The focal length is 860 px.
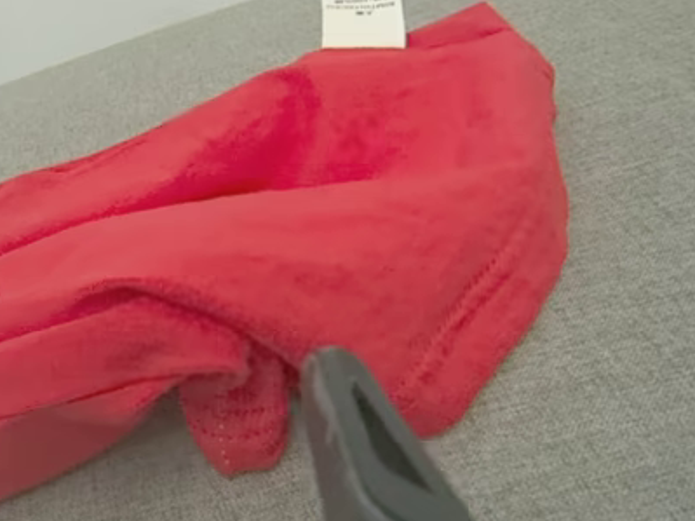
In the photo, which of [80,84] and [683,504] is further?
[80,84]

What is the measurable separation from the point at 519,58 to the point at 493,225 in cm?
7.2

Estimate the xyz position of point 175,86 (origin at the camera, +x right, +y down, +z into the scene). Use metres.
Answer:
(-0.074, -0.075, 0.368)

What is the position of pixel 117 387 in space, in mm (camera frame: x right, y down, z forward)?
(-48, 26, 174)

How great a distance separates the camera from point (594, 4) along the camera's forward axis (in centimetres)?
35.3

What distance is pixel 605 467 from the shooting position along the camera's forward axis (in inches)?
7.23

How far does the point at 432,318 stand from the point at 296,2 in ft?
0.928

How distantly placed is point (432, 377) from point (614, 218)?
0.261 feet

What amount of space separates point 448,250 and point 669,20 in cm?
17.7

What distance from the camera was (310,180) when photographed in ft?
0.822

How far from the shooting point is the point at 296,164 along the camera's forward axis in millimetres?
253

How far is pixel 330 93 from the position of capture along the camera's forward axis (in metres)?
0.256

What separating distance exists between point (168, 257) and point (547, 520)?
0.305ft

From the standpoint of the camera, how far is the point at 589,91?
295mm

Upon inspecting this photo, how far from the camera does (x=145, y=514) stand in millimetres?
184

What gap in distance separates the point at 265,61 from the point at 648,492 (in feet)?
0.801

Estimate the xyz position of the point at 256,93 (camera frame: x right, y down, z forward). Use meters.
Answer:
(-0.027, -0.049, 0.256)

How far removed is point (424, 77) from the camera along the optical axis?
10.06 inches

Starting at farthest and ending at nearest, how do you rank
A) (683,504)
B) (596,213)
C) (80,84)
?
(80,84)
(596,213)
(683,504)

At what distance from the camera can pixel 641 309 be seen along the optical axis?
8.51 inches

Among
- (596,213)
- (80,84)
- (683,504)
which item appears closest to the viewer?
(683,504)

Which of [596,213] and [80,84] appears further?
[80,84]
